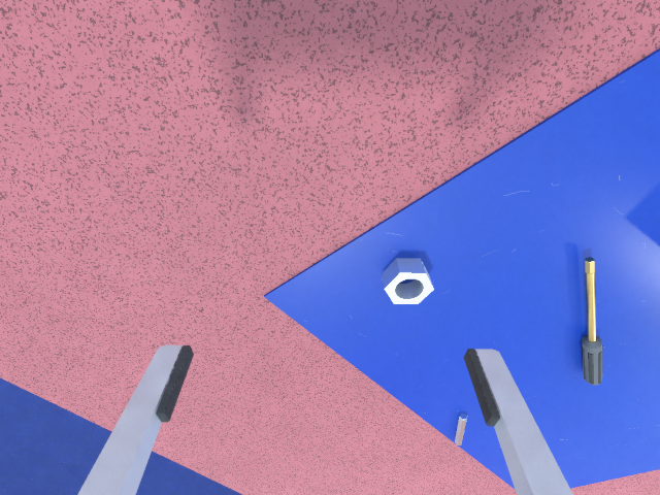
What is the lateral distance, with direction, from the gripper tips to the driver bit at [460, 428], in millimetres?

Estimate: 125 millimetres right.

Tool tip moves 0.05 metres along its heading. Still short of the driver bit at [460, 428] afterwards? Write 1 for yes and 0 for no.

1

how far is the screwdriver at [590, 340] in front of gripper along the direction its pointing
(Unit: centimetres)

About 8.3 centimetres.

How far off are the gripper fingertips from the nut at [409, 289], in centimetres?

approx 11.7 centimetres

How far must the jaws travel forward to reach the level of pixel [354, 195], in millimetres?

Something like 95 millimetres.

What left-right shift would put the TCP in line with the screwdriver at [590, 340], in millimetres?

Probably 185 millimetres right.

